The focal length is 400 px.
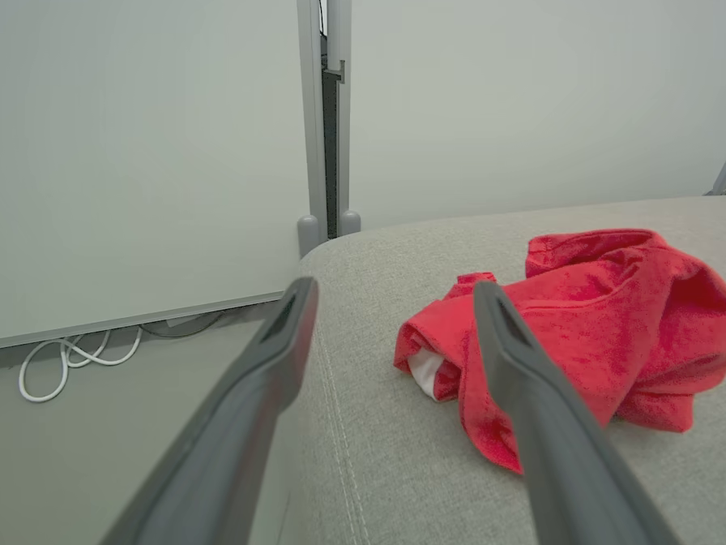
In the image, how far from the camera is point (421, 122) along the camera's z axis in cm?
68.5

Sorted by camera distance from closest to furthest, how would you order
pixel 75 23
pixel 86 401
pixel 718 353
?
pixel 718 353, pixel 75 23, pixel 86 401

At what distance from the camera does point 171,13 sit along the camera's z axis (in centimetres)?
51.8

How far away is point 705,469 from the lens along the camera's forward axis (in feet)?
0.646

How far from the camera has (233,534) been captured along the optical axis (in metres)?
0.062

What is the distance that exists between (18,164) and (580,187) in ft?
3.336

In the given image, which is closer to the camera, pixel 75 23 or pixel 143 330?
pixel 75 23

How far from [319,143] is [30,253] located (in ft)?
1.566

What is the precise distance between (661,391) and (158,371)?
76.8cm

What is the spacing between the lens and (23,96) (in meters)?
0.523

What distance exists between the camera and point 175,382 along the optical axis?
0.719 meters

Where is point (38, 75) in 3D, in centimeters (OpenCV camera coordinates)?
(-41.3, -25.1, 51.6)

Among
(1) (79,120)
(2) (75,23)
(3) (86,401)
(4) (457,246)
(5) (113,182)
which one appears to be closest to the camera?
(4) (457,246)

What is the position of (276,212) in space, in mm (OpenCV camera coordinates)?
(-152, -106, 710)

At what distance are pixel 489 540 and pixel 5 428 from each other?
779 millimetres

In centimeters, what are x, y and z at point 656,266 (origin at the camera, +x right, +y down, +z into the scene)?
(13.4, -0.3, 16.6)

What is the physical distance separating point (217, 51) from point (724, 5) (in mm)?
952

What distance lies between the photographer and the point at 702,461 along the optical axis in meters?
0.200

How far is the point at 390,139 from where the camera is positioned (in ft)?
2.270

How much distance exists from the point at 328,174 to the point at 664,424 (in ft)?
2.044

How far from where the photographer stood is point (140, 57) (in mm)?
535

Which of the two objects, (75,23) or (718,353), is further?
(75,23)

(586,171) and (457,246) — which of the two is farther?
(586,171)
